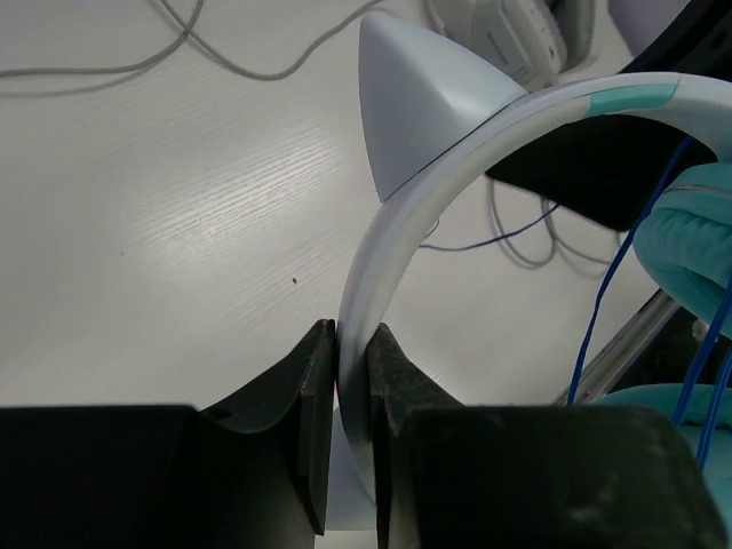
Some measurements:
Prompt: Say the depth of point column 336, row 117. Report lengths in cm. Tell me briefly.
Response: Roughly 43.4 centimetres from the viewpoint.

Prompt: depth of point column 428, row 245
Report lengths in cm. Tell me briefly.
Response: Depth: 45.0 centimetres.

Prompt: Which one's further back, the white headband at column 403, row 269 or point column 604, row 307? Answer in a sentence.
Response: Point column 604, row 307 is further away.

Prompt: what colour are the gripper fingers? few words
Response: Black

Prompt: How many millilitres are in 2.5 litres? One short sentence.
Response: There are 2500 millilitres in 2.5 litres.

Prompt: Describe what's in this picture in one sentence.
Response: A black gripper is closed on a white headband with a pointed, ear-like piece on it, above a pale tabletop with some cables and a few teal and blue items to the right.

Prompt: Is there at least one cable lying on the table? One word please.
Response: Yes

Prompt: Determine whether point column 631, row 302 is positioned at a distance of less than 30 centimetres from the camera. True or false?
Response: false

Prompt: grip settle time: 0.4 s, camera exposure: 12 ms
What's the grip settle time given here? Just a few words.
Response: 0.4 s

